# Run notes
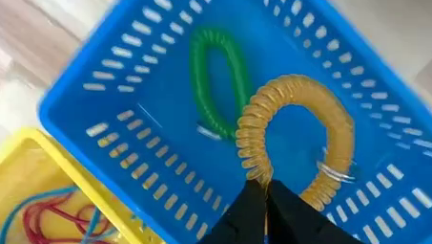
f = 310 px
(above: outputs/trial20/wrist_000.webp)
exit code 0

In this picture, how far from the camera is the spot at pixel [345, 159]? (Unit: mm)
roughly 108 millimetres
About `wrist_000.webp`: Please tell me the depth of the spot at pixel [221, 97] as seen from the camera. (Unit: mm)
roughly 172 millimetres
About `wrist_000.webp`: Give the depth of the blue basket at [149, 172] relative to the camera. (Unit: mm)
roughly 155 millimetres
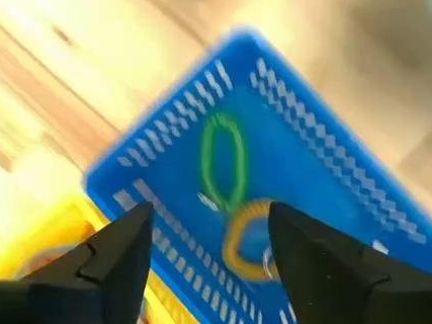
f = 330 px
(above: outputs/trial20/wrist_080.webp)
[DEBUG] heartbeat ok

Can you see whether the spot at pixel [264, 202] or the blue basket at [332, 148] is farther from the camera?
the spot at pixel [264, 202]
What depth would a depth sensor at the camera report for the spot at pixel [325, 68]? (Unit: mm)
roughly 204 millimetres
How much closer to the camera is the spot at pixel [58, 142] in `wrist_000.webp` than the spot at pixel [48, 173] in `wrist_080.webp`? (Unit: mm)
87 millimetres
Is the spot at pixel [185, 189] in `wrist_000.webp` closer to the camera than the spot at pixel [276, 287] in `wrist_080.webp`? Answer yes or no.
yes
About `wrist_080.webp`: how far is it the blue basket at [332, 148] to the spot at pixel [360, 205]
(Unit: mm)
roughly 52 millimetres
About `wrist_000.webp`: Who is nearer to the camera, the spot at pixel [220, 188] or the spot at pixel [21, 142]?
the spot at pixel [21, 142]
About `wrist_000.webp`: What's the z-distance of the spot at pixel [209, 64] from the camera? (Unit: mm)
roughly 170 millimetres
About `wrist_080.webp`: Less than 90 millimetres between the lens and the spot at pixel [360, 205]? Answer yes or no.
no
